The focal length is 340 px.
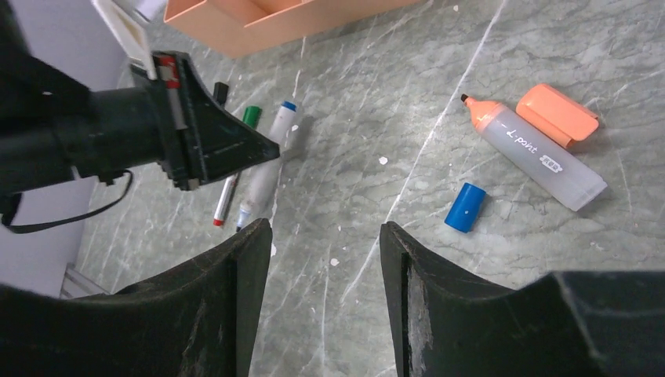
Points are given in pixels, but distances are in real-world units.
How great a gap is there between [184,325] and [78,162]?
206 mm

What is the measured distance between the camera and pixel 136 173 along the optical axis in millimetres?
543

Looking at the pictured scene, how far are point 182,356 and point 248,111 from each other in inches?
13.48

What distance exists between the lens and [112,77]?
26.57 inches

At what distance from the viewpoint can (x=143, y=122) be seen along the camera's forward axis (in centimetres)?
23.2

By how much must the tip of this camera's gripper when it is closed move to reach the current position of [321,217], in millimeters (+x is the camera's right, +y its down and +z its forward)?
(-10, 9, 157)

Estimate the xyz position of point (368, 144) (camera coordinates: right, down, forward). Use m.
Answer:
(0.025, -0.036, 0.290)

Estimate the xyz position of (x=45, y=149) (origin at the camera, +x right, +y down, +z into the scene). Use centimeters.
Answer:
(-17.8, -2.3, 20.5)

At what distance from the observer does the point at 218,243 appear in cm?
38.8

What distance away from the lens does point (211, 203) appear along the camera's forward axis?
0.409 metres

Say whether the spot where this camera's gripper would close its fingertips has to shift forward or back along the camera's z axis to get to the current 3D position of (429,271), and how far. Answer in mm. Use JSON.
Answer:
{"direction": "back", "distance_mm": 64}

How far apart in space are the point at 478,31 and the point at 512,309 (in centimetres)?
25.8

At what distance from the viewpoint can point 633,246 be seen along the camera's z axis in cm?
17.9

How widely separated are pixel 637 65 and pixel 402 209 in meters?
0.164

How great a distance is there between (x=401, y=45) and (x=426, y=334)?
26.4cm

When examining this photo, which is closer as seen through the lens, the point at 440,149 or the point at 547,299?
the point at 547,299

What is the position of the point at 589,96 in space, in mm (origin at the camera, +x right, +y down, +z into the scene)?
(151, -55, 203)

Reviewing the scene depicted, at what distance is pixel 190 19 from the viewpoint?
13.90 inches

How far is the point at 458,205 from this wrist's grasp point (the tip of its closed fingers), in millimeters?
113

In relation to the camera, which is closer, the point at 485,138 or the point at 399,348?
the point at 399,348

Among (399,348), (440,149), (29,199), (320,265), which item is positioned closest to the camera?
(399,348)

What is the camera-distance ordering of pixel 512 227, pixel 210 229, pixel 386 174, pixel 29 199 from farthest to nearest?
1. pixel 29 199
2. pixel 210 229
3. pixel 386 174
4. pixel 512 227

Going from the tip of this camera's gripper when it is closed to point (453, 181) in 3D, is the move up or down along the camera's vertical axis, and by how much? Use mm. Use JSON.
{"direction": "up", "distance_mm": 23}

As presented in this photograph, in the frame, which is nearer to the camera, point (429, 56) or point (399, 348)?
point (399, 348)

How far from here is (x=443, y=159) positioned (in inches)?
9.82

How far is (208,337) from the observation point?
0.265ft
